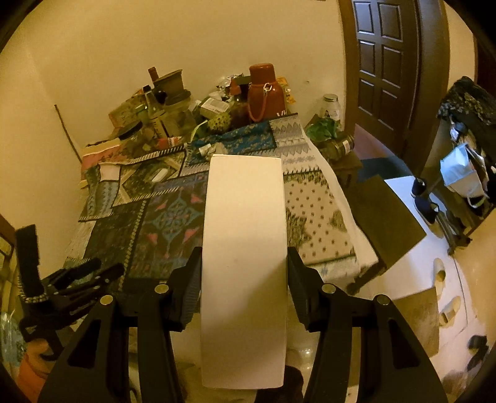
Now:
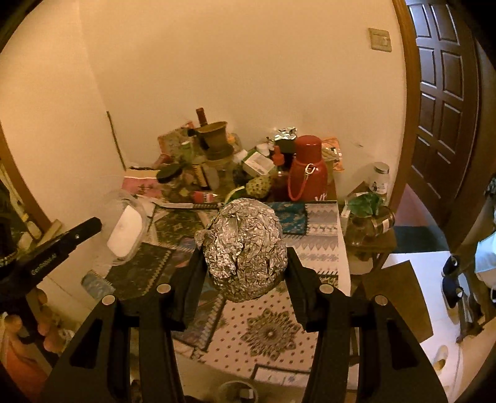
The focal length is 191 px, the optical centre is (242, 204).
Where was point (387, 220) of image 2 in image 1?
[346, 141]
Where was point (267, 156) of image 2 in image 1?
[220, 99]
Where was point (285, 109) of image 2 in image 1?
[231, 58]
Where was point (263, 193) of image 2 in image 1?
[226, 125]
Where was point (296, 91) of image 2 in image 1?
[240, 41]
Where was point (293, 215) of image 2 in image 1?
[260, 137]
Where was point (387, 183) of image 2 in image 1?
[338, 110]
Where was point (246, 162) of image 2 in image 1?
[203, 106]
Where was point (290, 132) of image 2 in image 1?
[238, 76]
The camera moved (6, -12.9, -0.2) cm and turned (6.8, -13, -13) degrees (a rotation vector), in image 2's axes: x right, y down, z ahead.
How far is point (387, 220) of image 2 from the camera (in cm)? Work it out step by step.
Match in image 1: (346, 141)
Lens distortion: too large to triangulate
Depth ≈ 58.9 cm
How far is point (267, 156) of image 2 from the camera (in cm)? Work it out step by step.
Match in image 1: (220, 99)
Lens distortion: too large to triangulate
Depth ≈ 68.1 cm
